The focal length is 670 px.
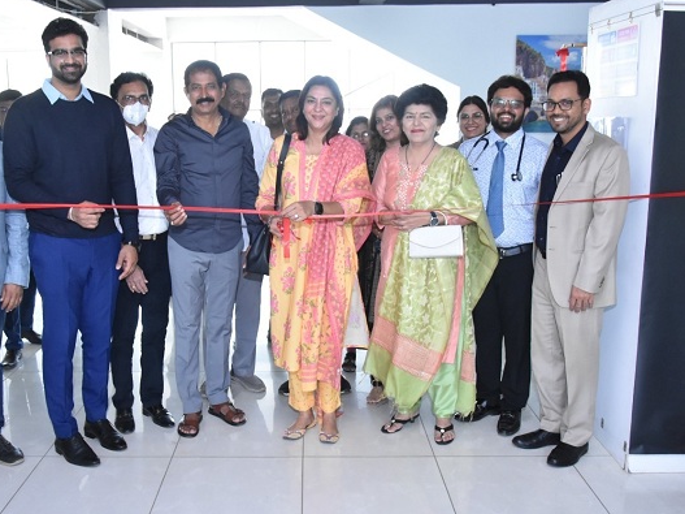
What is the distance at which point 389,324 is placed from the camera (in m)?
3.26

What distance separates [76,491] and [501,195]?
2263 millimetres

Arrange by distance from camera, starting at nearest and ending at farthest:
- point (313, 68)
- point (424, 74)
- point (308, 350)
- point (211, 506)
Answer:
point (211, 506), point (308, 350), point (424, 74), point (313, 68)

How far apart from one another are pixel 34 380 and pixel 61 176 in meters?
1.70

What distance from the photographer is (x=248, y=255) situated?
3.17m

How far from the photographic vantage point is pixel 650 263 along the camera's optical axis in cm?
289

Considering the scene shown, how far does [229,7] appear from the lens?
8830 millimetres

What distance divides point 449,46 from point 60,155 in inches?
275

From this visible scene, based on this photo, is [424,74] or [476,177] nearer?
[476,177]

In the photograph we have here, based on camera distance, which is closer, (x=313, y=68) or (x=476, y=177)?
(x=476, y=177)

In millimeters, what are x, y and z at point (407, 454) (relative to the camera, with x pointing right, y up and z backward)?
(287, -887, -3070)

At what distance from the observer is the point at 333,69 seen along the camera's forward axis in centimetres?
1302

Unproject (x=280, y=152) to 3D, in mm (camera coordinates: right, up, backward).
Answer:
(-286, 474, -3032)

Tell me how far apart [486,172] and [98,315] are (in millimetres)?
1927

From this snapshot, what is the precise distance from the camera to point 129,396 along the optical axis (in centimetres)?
326

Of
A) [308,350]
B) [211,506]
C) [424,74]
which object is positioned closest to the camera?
[211,506]

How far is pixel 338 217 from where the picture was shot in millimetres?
2976

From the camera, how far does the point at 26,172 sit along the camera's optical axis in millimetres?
2657

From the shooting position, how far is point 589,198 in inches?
112

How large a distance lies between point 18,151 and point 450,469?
224cm

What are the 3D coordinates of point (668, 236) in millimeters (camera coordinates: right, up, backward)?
(1334, 87, -2875)

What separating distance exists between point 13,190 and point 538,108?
294 inches
